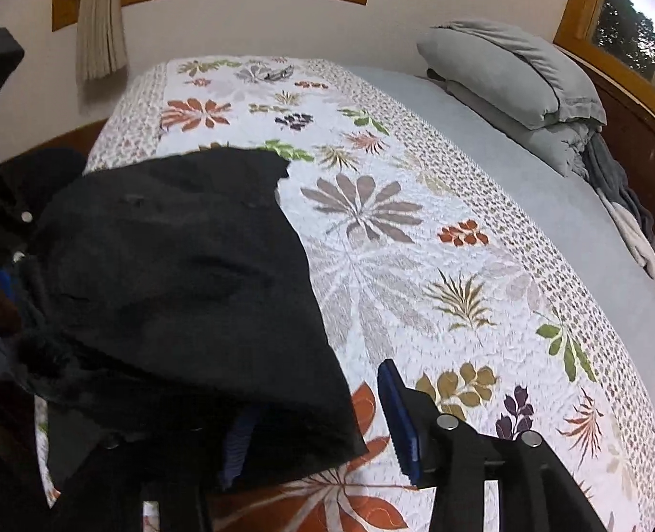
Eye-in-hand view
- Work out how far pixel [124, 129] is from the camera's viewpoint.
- 15.1 in
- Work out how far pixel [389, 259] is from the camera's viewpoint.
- 12.4 in
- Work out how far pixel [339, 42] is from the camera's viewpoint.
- 54.0 in
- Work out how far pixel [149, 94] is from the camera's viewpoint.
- 19.4 in
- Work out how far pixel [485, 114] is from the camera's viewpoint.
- 35.2 in
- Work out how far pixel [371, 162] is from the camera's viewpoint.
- 18.4 in
